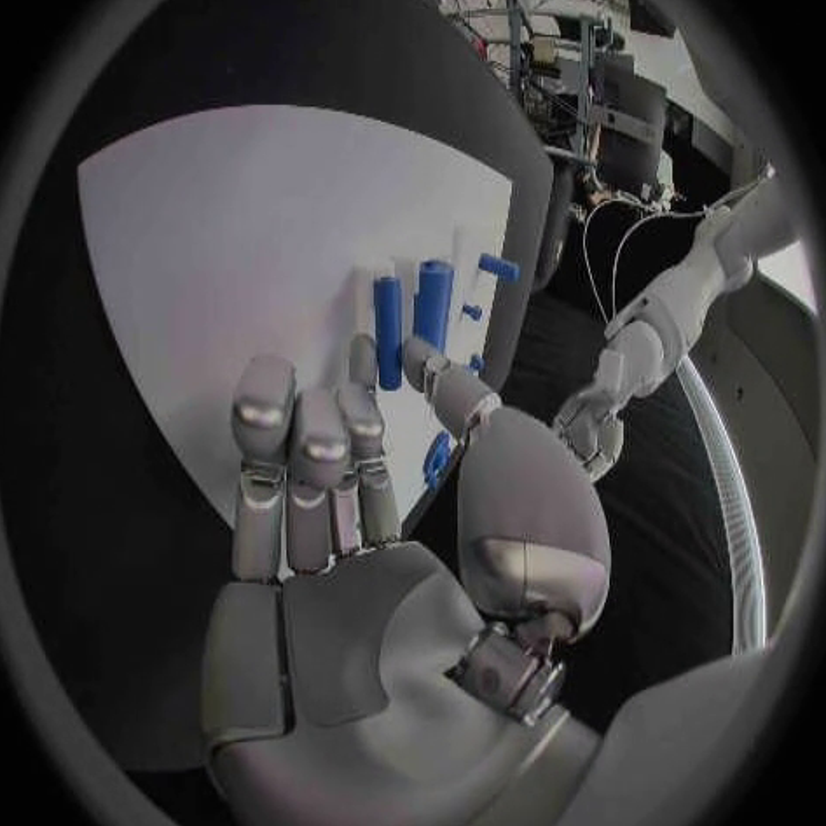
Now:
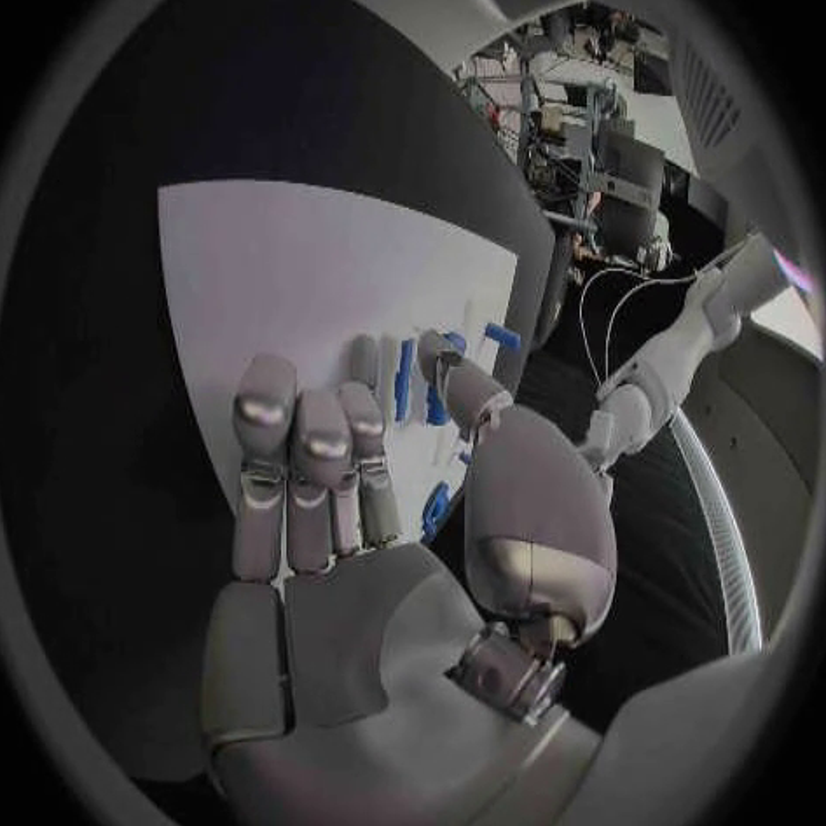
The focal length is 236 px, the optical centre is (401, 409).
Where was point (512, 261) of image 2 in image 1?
[507, 187]
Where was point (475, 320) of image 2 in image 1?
[467, 252]
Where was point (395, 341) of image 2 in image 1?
[369, 274]
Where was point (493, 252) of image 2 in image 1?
[486, 177]
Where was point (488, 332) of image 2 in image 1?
[482, 264]
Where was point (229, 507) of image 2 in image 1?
[198, 484]
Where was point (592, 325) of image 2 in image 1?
[596, 259]
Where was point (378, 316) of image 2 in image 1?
[343, 246]
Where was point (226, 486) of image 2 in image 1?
[187, 462]
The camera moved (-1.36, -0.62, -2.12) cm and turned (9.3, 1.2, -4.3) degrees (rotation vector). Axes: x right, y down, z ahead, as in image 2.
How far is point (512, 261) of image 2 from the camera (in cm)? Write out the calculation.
Match in image 1: (507, 187)
Lens distortion: too large to triangulate
Depth by eye ≈ 29.1 cm
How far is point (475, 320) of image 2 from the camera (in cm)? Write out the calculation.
Match in image 1: (467, 252)
Lens distortion: too large to triangulate
Depth by eye ≈ 24.3 cm
